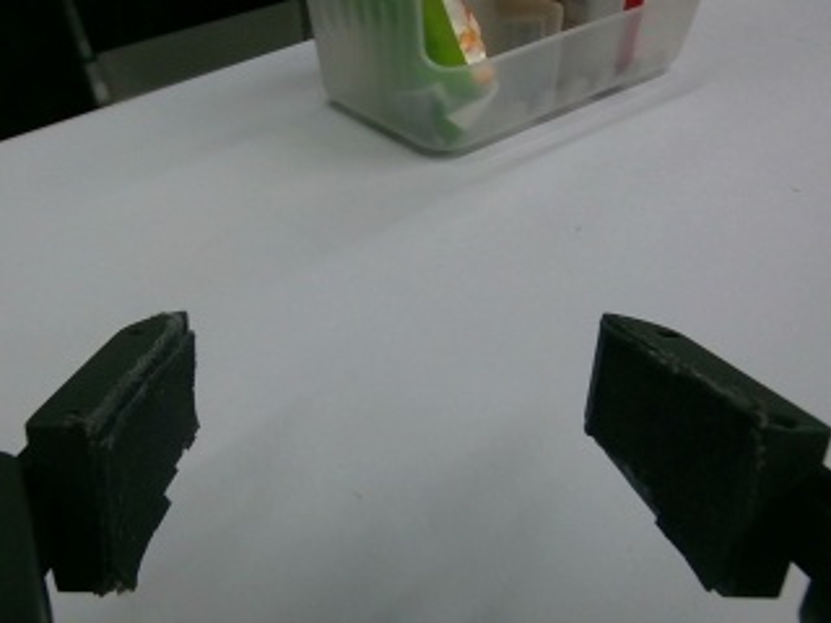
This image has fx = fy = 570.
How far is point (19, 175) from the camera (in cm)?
34.0
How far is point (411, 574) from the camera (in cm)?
14.9
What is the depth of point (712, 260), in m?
0.231
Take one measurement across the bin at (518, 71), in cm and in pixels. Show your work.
Actual span ≈ 21.0 cm
Edge pixels: (323, 77), (647, 77)
Span in pixels = 647 − 323 = 324 px
